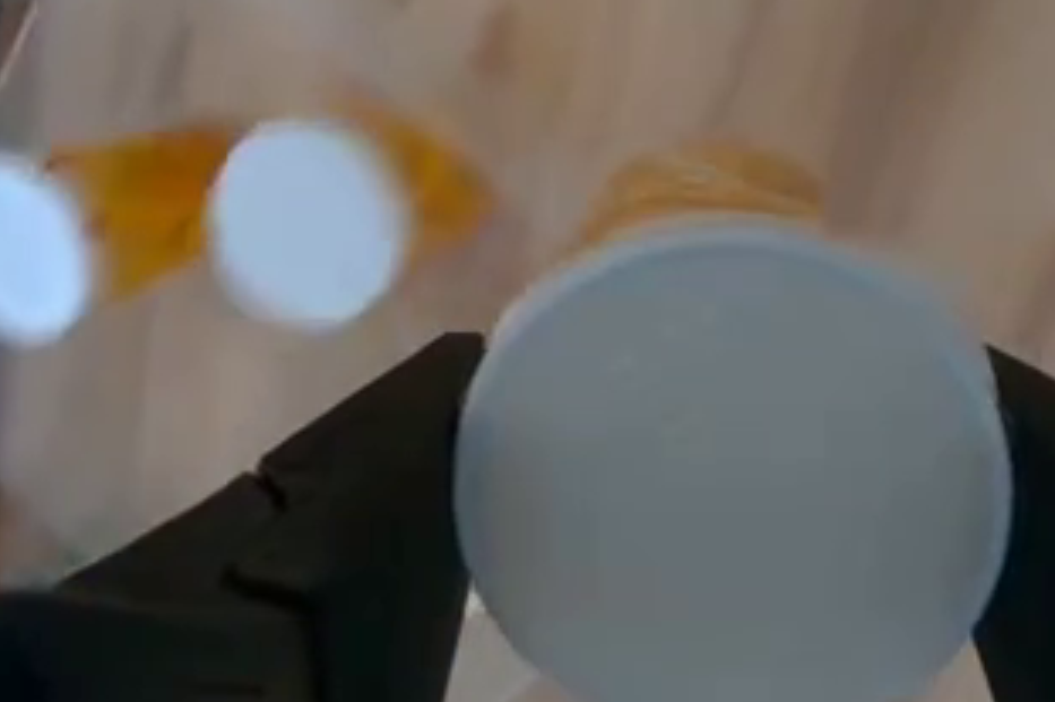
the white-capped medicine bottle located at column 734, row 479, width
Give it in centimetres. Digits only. 4
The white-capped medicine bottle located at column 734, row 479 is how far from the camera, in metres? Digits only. 0.08
